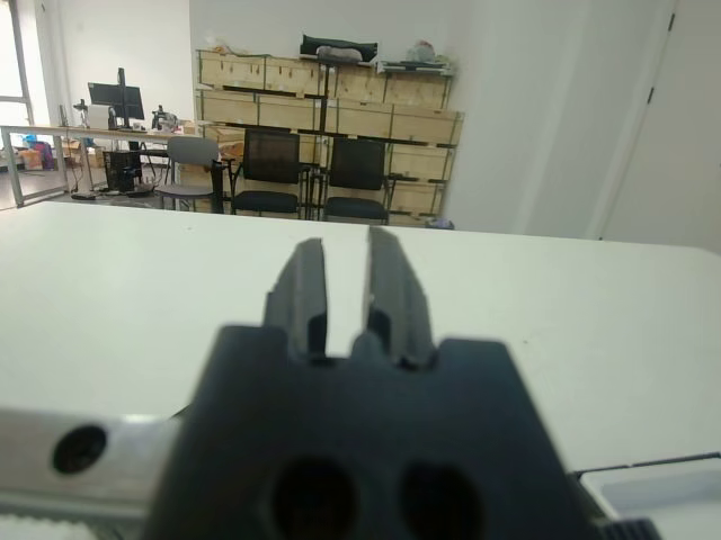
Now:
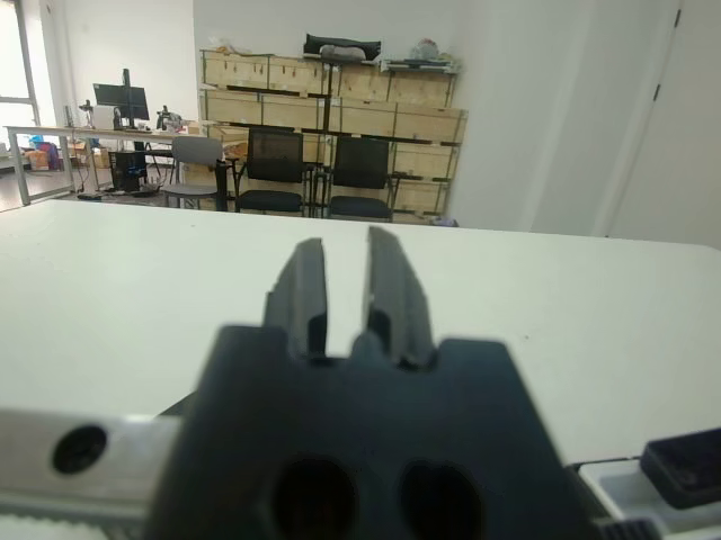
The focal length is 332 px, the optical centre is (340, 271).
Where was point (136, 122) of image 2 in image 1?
[131, 121]
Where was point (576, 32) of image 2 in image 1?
[571, 35]
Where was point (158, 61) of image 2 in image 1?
[153, 60]
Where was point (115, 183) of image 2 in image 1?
[109, 183]
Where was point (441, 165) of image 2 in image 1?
[436, 167]
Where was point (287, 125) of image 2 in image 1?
[284, 126]
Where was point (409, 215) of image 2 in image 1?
[405, 216]
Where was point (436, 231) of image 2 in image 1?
[433, 233]
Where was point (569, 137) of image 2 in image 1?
[564, 140]
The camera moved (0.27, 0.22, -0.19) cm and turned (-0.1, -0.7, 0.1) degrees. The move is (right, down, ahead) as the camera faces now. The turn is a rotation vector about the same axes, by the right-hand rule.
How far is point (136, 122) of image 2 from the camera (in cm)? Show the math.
In image 1: (131, 121)
Lens distortion: small
With the camera's turn undone = (131, 121) rotated by (0.1, 0.7, -0.1) degrees = (136, 122)
Disparity in x = 136 - 136 = 0 px, too small to triangulate
Depth ≈ 293.6 cm
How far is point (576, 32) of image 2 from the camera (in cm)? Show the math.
In image 1: (571, 35)
Lens distortion: small
With the camera's turn undone = (571, 35) rotated by (0.1, 0.7, -0.1) degrees = (577, 32)
Disparity in x = 577 - 576 = 1 px, too small to triangulate
Depth ≈ 206.1 cm
